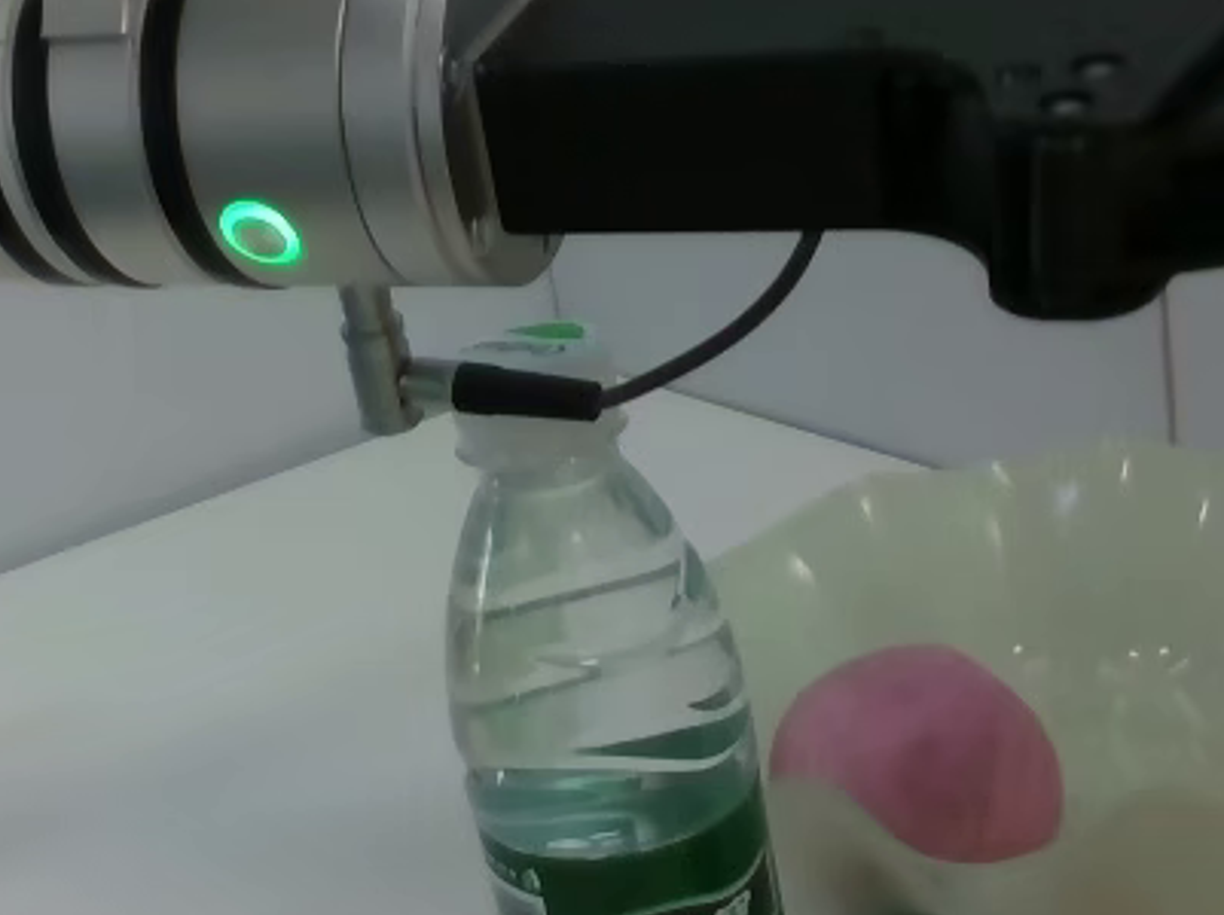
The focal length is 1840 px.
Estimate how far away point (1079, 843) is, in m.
0.369
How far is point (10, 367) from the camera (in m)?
0.837
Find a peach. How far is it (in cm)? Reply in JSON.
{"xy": [914, 757], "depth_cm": 42.3}
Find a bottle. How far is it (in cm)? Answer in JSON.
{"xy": [618, 855], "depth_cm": 35.5}
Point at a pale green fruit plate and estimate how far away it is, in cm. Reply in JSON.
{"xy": [1030, 501], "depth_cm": 54.2}
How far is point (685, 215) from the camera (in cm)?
27.6
